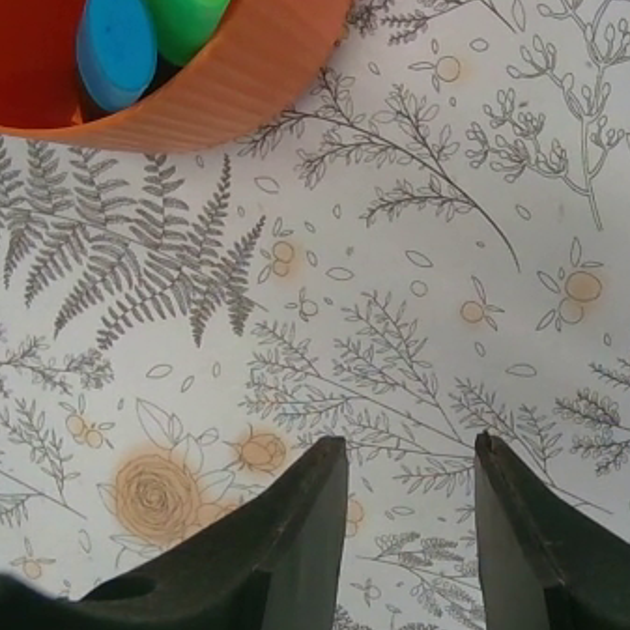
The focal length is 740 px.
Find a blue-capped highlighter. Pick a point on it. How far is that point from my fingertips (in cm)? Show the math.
Where the fingertips would meet: pixel (408, 452), depth ≈ 14.9 cm
Blue-capped highlighter: pixel (118, 40), depth ≈ 16.9 cm
Ahead = object depth - fingertip depth = 16.9 - 14.9 = 2.0 cm
Right of the fingertips ≈ -6.7 cm
Down from the fingertips ≈ -9.3 cm
Distance = sqrt(ahead^2 + right^2 + down^2) = sqrt(2.0^2 + (-6.7)^2 + (-9.3)^2) = 11.6 cm
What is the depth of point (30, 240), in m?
0.312
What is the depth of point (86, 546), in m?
0.334
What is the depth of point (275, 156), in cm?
28.6
